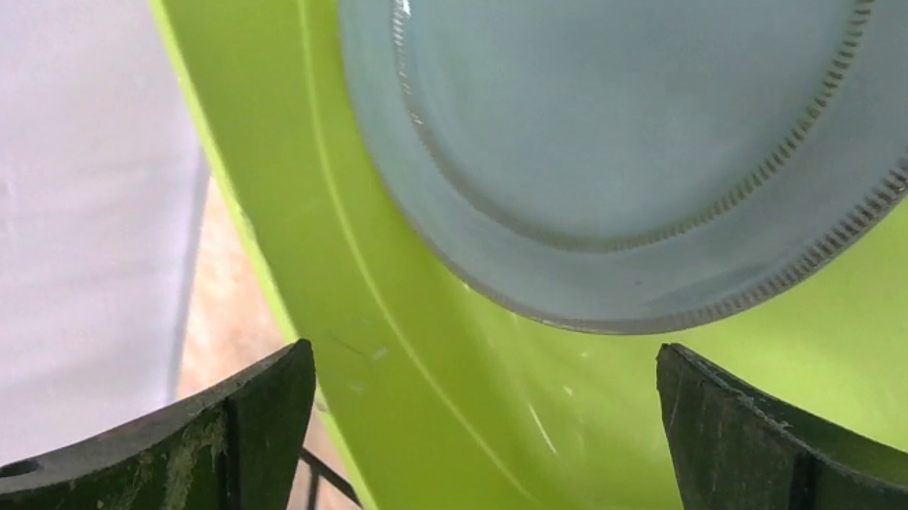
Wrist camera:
(1) What is the forward (approach-axis) distance from the jaw tips to the lime-green tub seen at (494, 420)?
1) 2.3 centimeters
2) 3.7 centimeters
3) 5.7 centimeters
Solution: 2)
(2) By how much, and which way, is the lime-green tub seen at (494, 420) off to the side of the gripper in centimetres?
Solution: Right 0.1 centimeters
